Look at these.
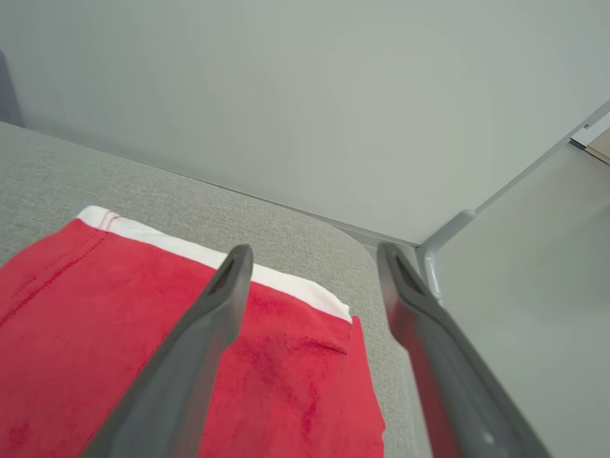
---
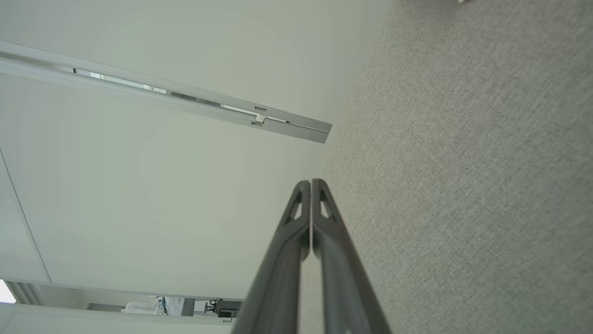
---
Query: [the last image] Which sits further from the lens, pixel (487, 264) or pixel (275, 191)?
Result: Comparing pixel (275, 191) with pixel (487, 264), the object at greater depth is pixel (275, 191).
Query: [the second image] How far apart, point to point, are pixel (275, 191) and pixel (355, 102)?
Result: The actual distance between pixel (275, 191) and pixel (355, 102) is close to 646 mm.
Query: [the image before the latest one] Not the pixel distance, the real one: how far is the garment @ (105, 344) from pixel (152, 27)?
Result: Measured in 3D, the distance from the garment @ (105, 344) to pixel (152, 27) is 465 mm.
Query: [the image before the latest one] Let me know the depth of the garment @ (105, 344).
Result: As far as I can tell, the garment @ (105, 344) is 161 mm from the camera.
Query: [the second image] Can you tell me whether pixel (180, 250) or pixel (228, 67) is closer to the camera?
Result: Of pixel (228, 67) and pixel (180, 250), the one nearer the lens is pixel (228, 67).
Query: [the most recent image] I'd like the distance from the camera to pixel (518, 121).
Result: Pixel (518, 121) lies at roughly 133 mm from the camera.
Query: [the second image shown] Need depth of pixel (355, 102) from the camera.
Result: Along the camera's viewing axis, pixel (355, 102) is 360 mm out.
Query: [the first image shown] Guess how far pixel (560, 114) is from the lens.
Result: As far as I can tell, pixel (560, 114) is 571 mm from the camera.
